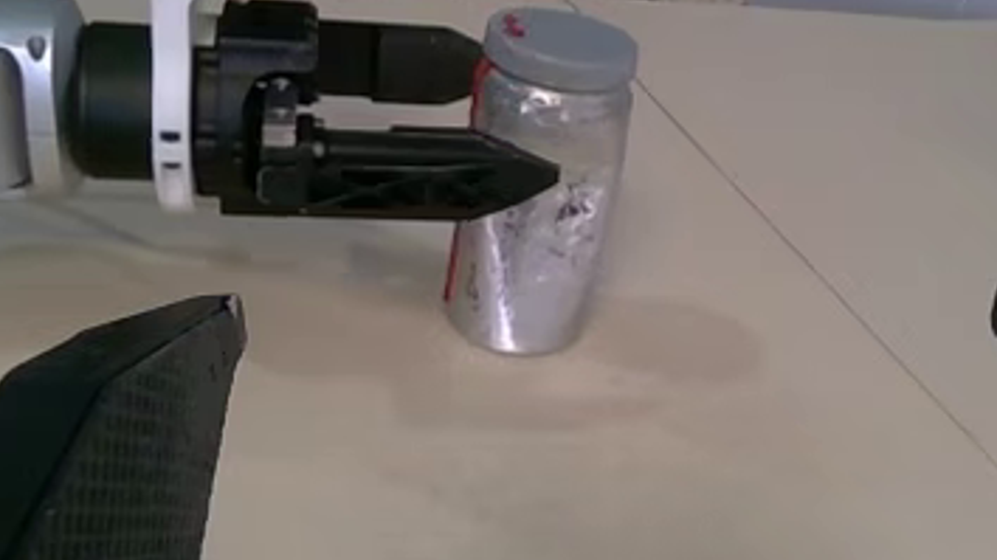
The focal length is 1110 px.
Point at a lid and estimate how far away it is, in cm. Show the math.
Pixel: (553, 46)
Endpoints: (485, 34), (635, 64)
Span in pixels = sqrt((635 - 485)^2 + (64 - 34)^2) = 153 px
True span: about 4.7 cm
Depth = focal length * true span / span in pixels = 1110 * 4.7 / 153 = 34.1 cm
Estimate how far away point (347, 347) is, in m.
0.373
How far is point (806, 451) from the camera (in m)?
0.366
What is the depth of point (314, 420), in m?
0.339
